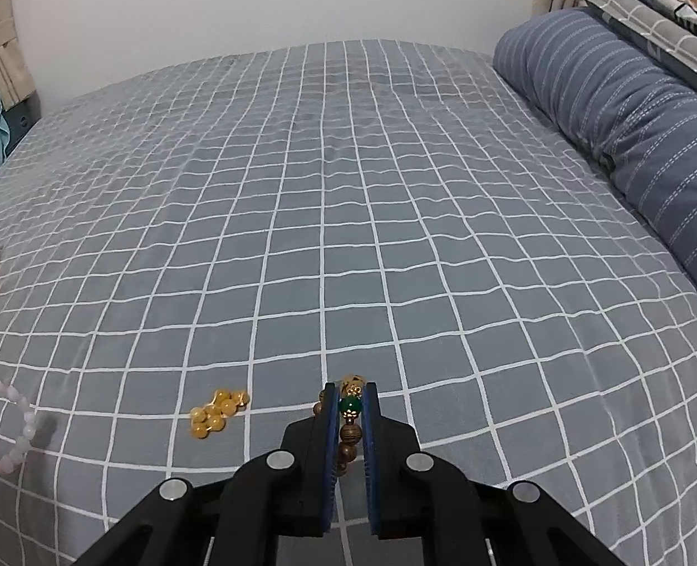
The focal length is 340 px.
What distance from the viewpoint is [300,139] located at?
47.7 centimetres

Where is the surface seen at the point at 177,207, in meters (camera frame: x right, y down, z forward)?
(-0.199, -0.092, 0.361)

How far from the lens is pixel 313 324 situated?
9.40 inches

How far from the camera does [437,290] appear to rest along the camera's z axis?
0.262 m

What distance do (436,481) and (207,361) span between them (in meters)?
0.193

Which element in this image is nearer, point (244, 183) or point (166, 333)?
point (166, 333)

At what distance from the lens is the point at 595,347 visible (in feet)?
0.704

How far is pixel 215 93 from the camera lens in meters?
0.642

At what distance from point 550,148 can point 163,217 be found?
2.007ft

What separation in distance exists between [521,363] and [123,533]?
0.766ft

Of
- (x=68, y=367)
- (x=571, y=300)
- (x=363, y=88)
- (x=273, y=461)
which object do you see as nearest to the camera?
(x=273, y=461)

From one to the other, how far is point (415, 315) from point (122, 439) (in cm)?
22.3

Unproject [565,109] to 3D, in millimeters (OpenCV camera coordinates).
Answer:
(405, -337, 492)

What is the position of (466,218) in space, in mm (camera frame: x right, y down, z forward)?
(122, -68, 338)

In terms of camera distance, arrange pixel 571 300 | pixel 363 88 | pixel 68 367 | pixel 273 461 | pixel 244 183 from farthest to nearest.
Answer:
pixel 363 88 > pixel 244 183 > pixel 571 300 > pixel 68 367 > pixel 273 461

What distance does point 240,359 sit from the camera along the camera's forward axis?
21.8 centimetres

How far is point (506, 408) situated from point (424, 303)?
0.099 m

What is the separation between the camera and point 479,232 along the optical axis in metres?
0.320

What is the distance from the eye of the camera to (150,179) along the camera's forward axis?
1.367ft

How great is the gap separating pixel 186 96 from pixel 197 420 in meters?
0.749

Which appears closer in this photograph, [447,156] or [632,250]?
[632,250]

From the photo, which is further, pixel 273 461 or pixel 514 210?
pixel 514 210

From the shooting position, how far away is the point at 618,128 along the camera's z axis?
36.7 centimetres
